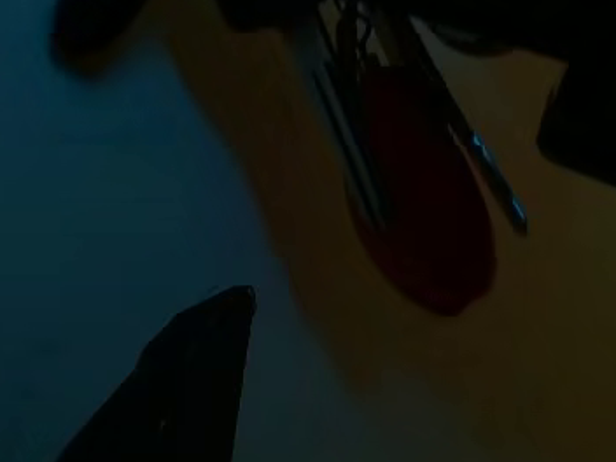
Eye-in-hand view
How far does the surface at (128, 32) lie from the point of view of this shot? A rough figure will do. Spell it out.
Fifteen centimetres.
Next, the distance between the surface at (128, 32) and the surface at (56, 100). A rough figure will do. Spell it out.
Two centimetres.
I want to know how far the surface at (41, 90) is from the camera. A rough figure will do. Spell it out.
Fourteen centimetres.
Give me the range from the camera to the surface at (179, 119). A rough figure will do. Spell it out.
Sixteen centimetres.
